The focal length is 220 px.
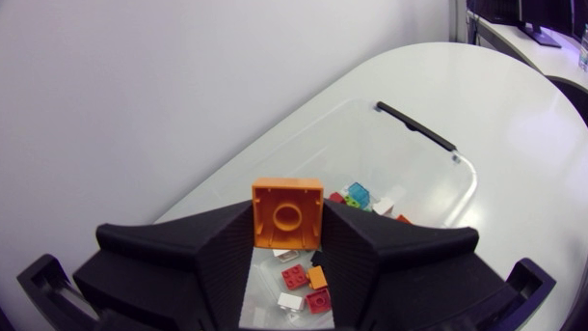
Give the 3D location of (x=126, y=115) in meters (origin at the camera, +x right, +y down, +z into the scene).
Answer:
(-0.330, -0.091, 0.331)

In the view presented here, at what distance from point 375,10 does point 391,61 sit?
7.61 inches

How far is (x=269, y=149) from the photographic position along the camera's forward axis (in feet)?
1.667

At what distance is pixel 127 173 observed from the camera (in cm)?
38.7

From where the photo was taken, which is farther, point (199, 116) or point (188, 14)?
point (199, 116)

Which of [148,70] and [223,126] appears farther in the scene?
[223,126]

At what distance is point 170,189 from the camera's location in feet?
1.576

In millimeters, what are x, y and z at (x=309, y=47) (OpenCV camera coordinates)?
(43, -303, 507)

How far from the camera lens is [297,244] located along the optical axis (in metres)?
0.099

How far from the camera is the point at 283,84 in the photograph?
20.64 inches

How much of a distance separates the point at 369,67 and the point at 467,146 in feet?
1.281

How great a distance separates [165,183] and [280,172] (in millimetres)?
361

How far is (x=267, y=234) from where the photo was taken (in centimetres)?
10.0

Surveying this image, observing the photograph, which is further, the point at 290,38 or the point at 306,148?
the point at 290,38

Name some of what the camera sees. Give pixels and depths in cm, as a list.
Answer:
- orange duplo brick [287, 212]: 9.9 cm

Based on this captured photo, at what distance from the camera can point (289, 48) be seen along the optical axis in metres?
0.477

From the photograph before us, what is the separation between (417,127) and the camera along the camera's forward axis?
0.632 ft

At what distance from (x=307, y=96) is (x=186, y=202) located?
0.427 meters
